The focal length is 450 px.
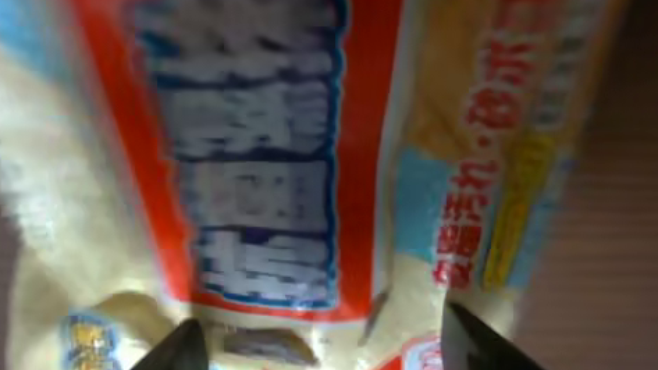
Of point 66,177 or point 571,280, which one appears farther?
point 571,280

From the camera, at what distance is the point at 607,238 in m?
0.119

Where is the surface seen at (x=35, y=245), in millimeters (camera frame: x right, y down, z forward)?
(-77, 16, 115)

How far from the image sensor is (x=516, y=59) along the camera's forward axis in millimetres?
96

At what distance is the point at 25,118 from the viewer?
9.9 cm

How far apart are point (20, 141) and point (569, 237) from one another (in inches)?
5.42

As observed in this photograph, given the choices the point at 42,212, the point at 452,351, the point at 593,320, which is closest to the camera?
the point at 452,351

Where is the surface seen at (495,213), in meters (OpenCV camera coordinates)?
(0.041, 0.007, 0.111)

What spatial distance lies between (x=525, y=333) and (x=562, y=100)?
0.068 m

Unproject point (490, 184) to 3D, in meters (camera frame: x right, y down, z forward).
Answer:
(0.038, 0.000, 0.107)

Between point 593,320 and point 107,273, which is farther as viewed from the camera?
point 593,320

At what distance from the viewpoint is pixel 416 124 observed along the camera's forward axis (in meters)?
0.096

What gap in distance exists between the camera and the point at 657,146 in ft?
0.357

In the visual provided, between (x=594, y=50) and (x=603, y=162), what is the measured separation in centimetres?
2.7

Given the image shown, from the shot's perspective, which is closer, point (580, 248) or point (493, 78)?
point (493, 78)

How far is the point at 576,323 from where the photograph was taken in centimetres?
13.1

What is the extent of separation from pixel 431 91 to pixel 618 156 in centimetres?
5.2

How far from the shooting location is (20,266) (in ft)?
0.394

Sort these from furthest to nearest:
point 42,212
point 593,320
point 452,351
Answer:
point 593,320
point 42,212
point 452,351

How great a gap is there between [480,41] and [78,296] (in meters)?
0.113

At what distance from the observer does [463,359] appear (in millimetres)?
82

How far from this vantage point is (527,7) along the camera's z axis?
0.091 m

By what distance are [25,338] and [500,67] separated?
0.142m
